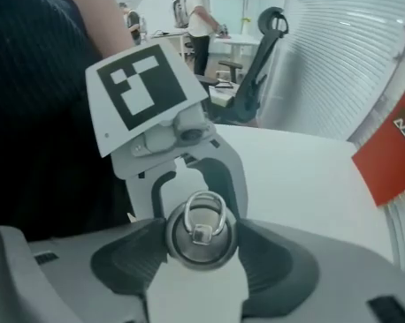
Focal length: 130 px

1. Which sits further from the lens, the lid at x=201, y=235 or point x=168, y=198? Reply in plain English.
Between point x=168, y=198 and the lid at x=201, y=235, the greater distance from the camera belongs to point x=168, y=198.
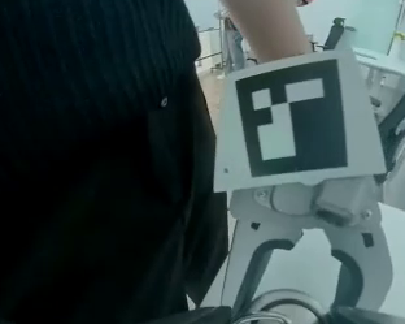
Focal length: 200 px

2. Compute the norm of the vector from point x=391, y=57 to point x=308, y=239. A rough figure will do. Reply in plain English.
The distance from point x=391, y=57 to point x=308, y=239 is 2322 mm.
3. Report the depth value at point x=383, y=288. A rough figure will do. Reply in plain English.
The distance from the camera to point x=383, y=288 is 64 mm.
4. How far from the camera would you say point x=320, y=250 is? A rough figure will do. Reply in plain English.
The depth of point x=320, y=250 is 221 mm.
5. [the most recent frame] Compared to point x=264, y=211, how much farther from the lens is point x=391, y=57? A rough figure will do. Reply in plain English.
Relative to the camera, point x=391, y=57 is deeper than point x=264, y=211 by 1220 mm.
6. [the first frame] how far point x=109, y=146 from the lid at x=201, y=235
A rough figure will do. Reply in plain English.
Between point x=109, y=146 and the lid at x=201, y=235, the distance is 103 mm.
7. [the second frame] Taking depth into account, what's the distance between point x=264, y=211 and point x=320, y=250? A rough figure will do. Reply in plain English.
The direct distance between point x=264, y=211 and point x=320, y=250 works out to 188 mm.
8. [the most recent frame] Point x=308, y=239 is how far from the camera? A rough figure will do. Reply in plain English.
The range from the camera to point x=308, y=239 is 239 mm.
